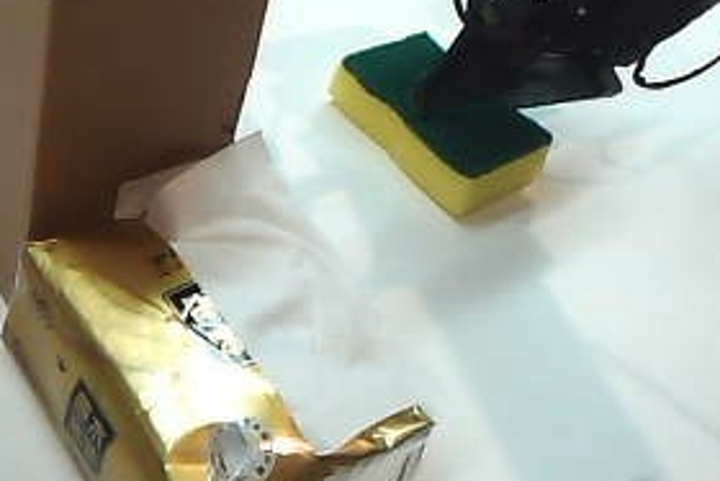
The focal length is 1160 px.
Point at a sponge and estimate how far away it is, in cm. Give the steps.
Pixel: (471, 155)
Endpoints: (360, 52), (517, 189)
Span in pixels = √((517 − 360)² + (189 − 52)²) = 208 px
Actual span ≈ 11.0 cm
Distance from the camera = focal length × actual span / span in pixels = 1160 × 11.0 / 208 = 61.3 cm
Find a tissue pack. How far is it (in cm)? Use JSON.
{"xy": [204, 471], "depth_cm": 37.5}
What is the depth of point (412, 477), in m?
0.437
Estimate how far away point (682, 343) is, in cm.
56.2
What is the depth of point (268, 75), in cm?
64.4
